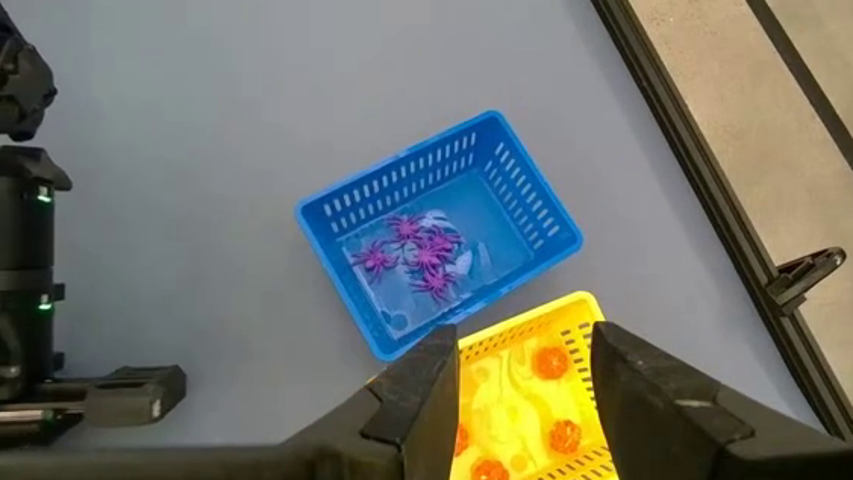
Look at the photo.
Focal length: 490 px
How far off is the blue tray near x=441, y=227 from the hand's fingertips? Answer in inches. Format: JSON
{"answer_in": 10.3}
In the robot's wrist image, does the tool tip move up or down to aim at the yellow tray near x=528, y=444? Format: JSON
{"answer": "down"}
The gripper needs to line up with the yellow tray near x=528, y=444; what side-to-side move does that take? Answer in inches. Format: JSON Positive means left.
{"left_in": -1.0}
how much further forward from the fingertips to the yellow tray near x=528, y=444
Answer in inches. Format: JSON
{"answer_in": 6.9}
